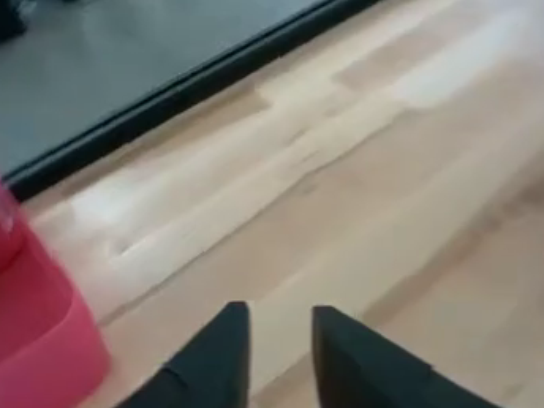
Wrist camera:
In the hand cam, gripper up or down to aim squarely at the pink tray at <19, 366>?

Down.

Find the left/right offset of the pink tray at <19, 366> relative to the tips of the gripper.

10.3cm left.

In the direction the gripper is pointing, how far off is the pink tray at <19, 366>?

9.2cm.

